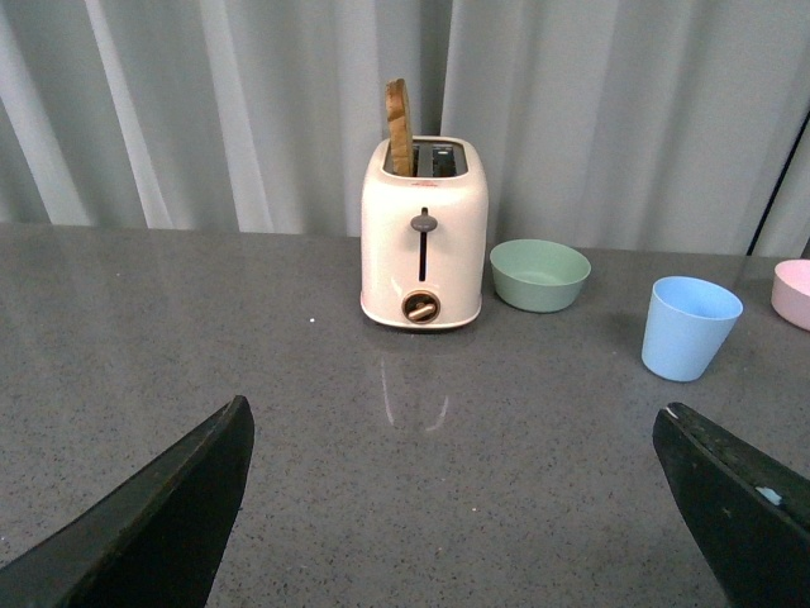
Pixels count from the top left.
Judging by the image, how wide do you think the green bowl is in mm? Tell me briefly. About 115 mm across.
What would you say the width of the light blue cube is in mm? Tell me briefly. There isn't a light blue cube in this view.
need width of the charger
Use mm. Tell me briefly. The camera can't see the charger from here.
